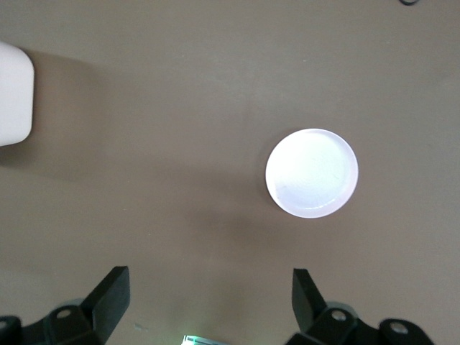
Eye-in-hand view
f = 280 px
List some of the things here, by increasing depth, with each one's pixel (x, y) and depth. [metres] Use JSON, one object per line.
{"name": "white plastic box", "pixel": [16, 70], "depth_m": 0.502}
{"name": "white round plate", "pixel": [312, 173], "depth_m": 0.579}

